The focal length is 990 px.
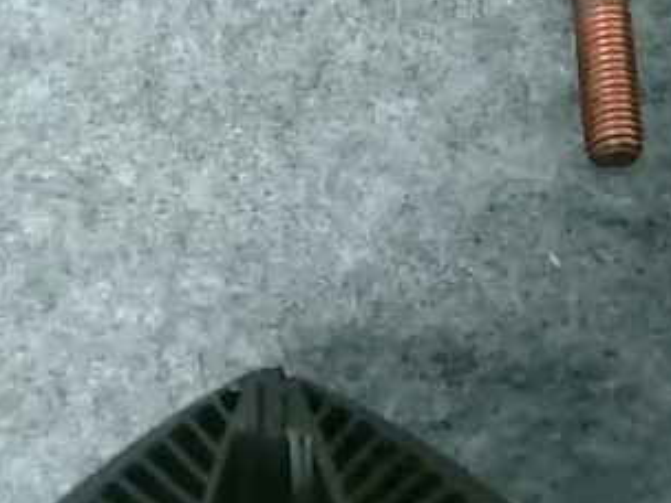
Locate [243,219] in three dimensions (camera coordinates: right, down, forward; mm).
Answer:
(-16, -6, 173)

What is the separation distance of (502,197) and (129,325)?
0.221 feet

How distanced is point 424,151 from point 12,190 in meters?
0.073

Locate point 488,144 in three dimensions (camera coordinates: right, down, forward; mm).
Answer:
(27, -19, 175)

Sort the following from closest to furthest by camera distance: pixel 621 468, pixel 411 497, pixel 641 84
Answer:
pixel 411 497 → pixel 621 468 → pixel 641 84

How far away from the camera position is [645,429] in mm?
159

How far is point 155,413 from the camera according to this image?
0.162 metres

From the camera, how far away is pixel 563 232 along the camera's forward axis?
0.557 feet

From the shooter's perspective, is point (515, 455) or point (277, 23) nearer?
point (515, 455)

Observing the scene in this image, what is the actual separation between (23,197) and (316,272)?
0.175 ft

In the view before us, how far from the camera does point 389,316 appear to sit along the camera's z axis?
0.166m

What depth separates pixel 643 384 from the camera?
0.529 feet

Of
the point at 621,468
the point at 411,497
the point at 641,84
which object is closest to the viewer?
the point at 411,497

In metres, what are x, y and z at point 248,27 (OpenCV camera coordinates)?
(-0.016, -0.042, 0.184)

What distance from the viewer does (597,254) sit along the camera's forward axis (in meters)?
0.168

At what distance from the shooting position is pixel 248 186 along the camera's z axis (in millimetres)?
174

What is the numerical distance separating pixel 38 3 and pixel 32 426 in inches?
3.12

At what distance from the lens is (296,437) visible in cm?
11.6

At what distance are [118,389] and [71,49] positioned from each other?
64mm

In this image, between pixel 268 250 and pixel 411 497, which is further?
pixel 268 250

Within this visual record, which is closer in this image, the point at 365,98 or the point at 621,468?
the point at 621,468

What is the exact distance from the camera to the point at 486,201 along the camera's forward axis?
0.564ft

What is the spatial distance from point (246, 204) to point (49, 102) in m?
0.041
